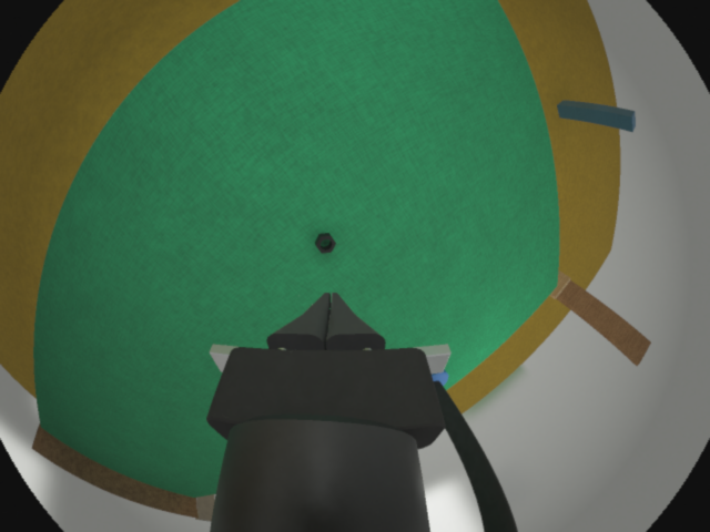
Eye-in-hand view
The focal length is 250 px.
As the crow flies, the nut at x=328, y=246 to point x=210, y=32 is 265 mm.
In this image, point x=389, y=313 is behind the nut at x=328, y=246 by roughly 84 mm.
The camera is separated from point x=421, y=110 by 226 mm.
From point x=381, y=176 to point x=193, y=216 it is 201 mm.
The distance from the camera to point x=381, y=176 comes out to 251 mm.
